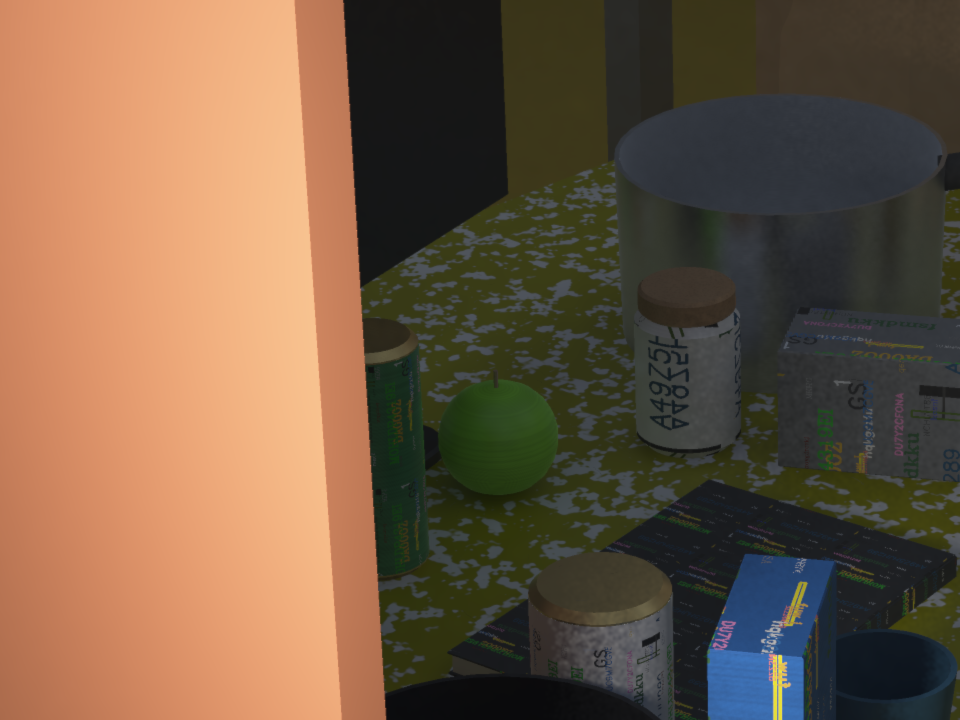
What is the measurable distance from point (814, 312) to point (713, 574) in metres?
0.219

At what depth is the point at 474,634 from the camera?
174.7 cm

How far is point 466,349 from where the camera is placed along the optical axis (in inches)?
82.50

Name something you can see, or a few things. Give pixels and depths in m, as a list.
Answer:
- jar [687,362]: 1.917 m

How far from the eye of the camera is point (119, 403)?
1247 mm

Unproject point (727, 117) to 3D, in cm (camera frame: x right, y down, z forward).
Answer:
(15.6, -15.2, 215.0)

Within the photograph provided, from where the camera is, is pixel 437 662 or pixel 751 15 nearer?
pixel 437 662

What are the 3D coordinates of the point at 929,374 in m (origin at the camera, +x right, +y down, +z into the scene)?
(0.248, 0.008, 1.885)

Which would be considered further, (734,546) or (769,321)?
(769,321)

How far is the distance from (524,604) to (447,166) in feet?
1.225

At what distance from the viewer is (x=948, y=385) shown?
1.884 m

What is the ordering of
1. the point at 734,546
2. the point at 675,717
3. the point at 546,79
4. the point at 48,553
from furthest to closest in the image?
the point at 546,79 > the point at 734,546 > the point at 675,717 > the point at 48,553

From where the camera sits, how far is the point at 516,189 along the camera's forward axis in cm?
397.8

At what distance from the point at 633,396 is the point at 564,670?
49.0 cm

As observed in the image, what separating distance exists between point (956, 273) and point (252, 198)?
1.096m

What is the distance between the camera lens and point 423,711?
1545 mm

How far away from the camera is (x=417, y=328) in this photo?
6.978ft

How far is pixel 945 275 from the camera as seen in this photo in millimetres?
2169
